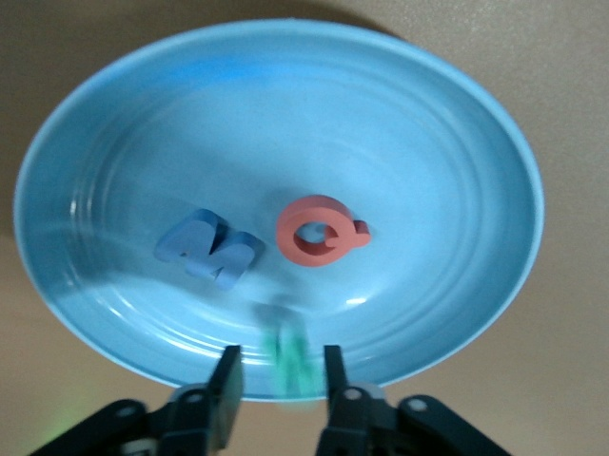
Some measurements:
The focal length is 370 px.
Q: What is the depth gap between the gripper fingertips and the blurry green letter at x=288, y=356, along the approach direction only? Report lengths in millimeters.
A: 28 millimeters ahead.
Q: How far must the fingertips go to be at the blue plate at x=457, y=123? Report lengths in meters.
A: Close to 0.120 meters.
